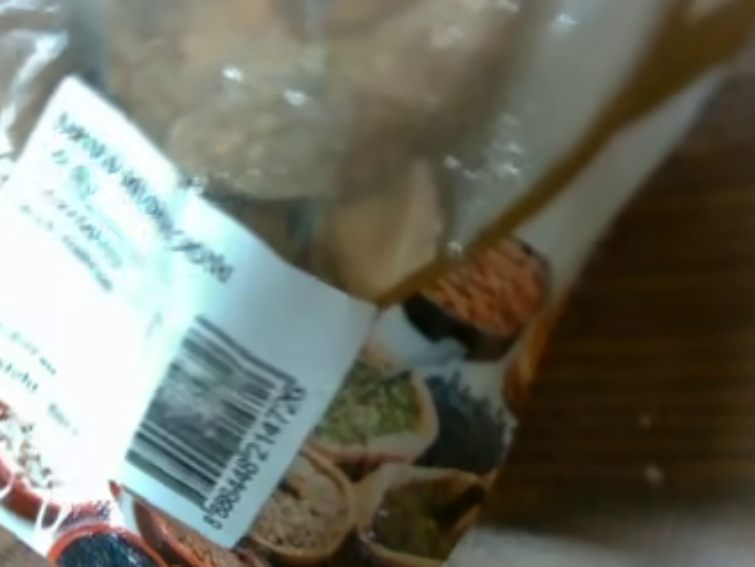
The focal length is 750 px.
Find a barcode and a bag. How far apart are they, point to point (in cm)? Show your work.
Barcode: pixel (212, 418), depth ~ 8.3 cm
Bag: pixel (199, 178), depth ~ 7.7 cm
Offset in the image plane ~ 2.5 cm
Depth offset = 8.3 - 7.7 = 0.6 cm
Straight-line distance = sqrt(offset in the image plane**2 + depth offset**2) = sqrt(2.5**2 + 0.6**2) = 2.6 cm
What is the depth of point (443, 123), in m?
0.07
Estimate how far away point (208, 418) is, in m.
0.08
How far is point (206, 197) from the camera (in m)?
0.08
